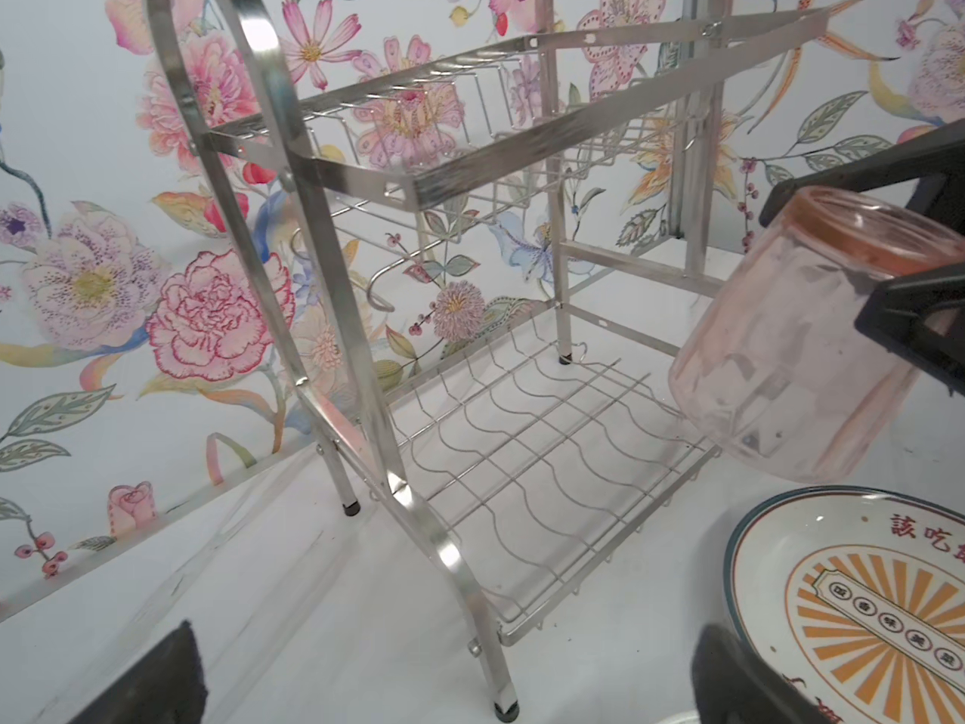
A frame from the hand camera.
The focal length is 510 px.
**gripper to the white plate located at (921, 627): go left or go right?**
right

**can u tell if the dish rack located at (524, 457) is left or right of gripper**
right

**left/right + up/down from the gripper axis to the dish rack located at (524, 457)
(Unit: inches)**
right by 3.3in, down by 8.8in

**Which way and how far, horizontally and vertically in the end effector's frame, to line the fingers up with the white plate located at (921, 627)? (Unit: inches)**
right by 11.8in, down by 7.6in

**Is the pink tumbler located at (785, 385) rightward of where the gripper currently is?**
yep

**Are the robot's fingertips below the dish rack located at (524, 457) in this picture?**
yep

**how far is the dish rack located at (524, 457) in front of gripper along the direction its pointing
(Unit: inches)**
14.4in

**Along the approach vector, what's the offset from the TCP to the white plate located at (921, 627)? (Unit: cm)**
15.3cm

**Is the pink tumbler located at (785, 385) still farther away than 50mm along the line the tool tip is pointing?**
yep

